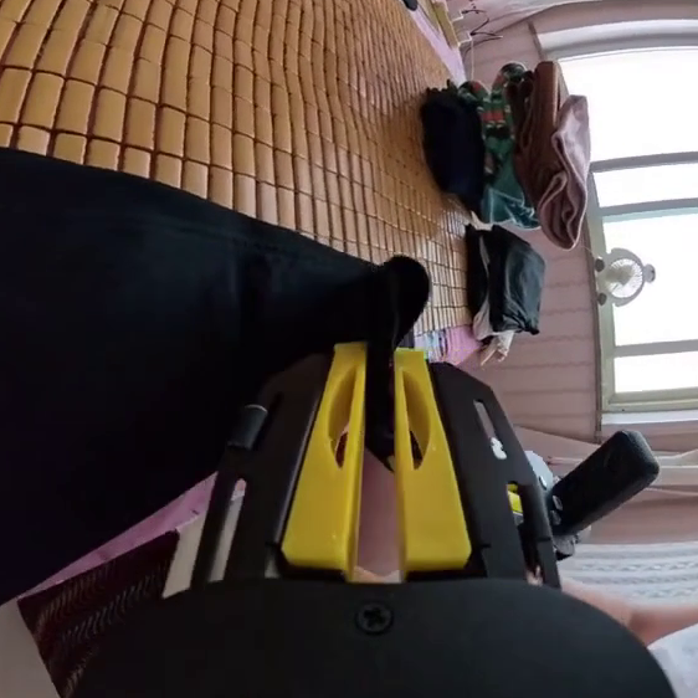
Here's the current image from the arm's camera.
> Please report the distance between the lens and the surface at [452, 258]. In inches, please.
about 30.3 inches
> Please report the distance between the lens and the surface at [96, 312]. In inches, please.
about 6.8 inches
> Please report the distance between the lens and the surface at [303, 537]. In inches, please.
about 2.6 inches
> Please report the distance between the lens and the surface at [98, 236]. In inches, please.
about 6.8 inches
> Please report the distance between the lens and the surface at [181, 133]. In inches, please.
about 9.3 inches
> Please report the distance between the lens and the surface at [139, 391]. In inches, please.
about 7.8 inches
